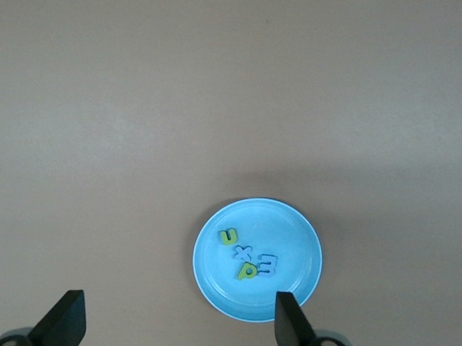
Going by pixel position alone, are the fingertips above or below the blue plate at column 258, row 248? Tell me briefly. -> In the shot, the fingertips are below the blue plate at column 258, row 248.
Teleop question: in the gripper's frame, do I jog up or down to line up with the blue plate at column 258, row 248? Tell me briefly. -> It's down.
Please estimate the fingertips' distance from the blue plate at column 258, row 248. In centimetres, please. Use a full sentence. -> The fingertips are 37.5 centimeters from the blue plate at column 258, row 248.
